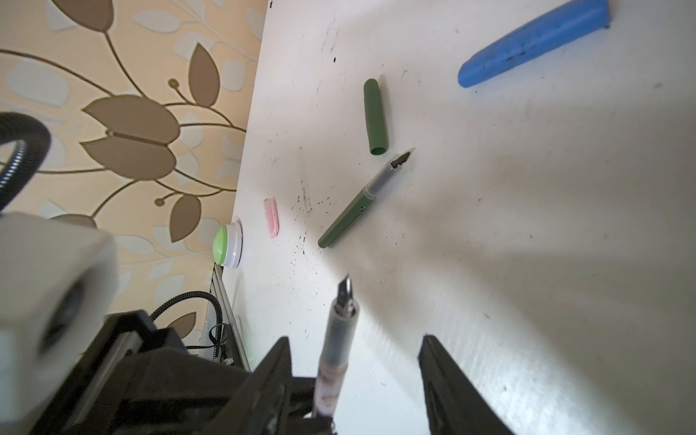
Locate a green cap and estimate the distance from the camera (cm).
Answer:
(374,117), 18.7 cm

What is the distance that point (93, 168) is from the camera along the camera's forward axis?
0.457 meters

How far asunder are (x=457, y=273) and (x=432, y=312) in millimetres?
28

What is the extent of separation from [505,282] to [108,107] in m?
0.657

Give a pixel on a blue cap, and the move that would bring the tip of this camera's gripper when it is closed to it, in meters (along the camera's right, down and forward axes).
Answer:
(535, 41), offset (0.080, -0.121, 0.013)

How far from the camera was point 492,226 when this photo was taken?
0.405 feet

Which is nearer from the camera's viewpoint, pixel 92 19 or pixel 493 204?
pixel 493 204

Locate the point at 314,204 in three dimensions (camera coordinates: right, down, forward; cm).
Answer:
(-4.6, -0.7, 26.6)

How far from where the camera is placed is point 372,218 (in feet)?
0.631

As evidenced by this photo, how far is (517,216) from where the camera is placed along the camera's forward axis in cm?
11.5

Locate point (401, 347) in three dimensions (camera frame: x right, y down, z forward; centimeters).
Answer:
(2.9, 8.3, 16.0)

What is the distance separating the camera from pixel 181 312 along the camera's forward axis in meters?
0.611

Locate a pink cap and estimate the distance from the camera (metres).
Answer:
(271, 218), 0.354 metres

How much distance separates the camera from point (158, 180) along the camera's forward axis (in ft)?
1.698

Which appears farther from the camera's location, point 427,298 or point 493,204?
point 427,298

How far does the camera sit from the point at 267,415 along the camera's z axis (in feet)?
0.233

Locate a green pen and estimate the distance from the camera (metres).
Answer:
(358, 203), 0.192 metres

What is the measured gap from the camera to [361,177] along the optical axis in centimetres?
20.7

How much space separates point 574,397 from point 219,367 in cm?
14.7

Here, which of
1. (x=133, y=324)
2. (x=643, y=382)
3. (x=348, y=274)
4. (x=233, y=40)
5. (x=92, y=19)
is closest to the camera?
(x=643, y=382)

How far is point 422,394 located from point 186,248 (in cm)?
63.1
